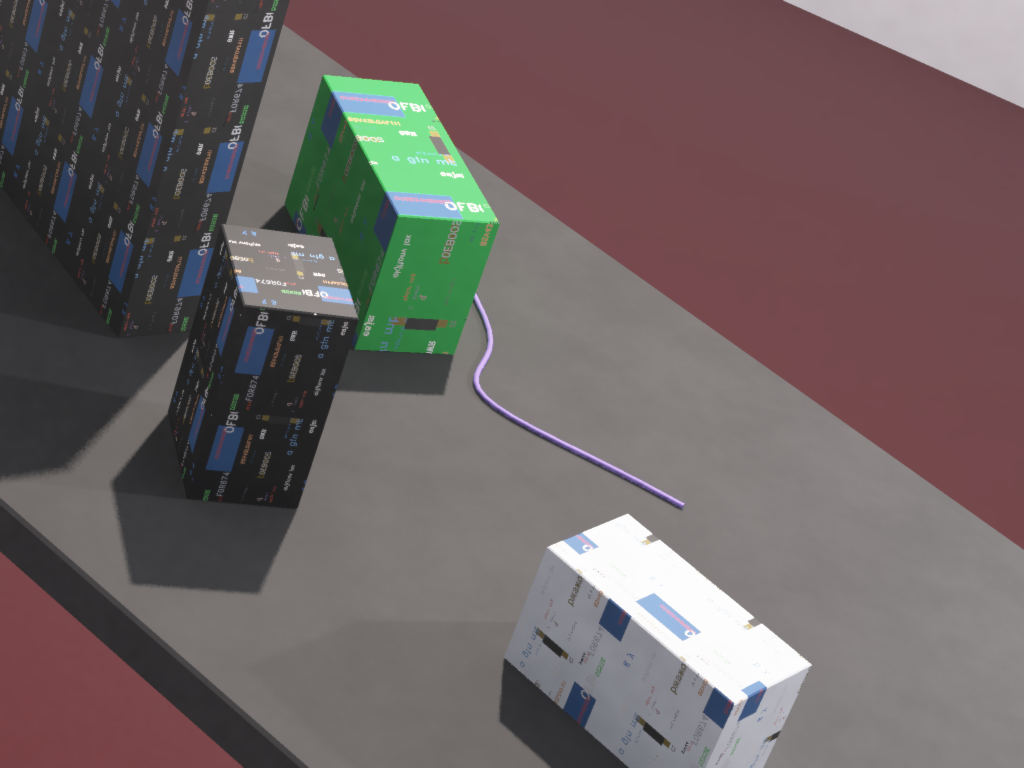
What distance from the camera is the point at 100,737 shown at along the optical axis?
262.1 cm

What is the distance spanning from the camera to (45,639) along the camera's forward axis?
271.4cm

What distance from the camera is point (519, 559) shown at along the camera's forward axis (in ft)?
4.890

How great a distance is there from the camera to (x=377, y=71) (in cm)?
395.7

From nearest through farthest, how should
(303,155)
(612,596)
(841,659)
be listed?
(612,596) → (841,659) → (303,155)

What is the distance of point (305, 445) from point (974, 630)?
1.369 feet

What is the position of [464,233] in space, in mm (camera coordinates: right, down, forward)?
(-28, -89, 1587)

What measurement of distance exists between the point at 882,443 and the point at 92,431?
2.175m

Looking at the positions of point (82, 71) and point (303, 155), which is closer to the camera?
point (82, 71)

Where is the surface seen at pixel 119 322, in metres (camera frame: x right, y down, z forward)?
(-0.226, -0.035, 1.545)

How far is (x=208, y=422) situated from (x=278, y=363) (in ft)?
0.168

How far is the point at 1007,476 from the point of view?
3.549 meters

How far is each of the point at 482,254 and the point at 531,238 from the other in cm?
19.3

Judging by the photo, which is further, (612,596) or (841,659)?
(841,659)

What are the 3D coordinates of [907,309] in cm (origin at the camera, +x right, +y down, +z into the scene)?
(56.8, -10.7, 384.7)

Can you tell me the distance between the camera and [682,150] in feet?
13.275

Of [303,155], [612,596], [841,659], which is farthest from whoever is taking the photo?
[303,155]

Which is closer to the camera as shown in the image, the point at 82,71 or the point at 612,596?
the point at 612,596

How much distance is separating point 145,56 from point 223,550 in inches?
11.18

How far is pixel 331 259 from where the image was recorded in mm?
1439

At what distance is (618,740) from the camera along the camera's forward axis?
1371mm

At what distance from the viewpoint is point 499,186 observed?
1836 mm

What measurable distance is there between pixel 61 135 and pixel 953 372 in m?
2.337
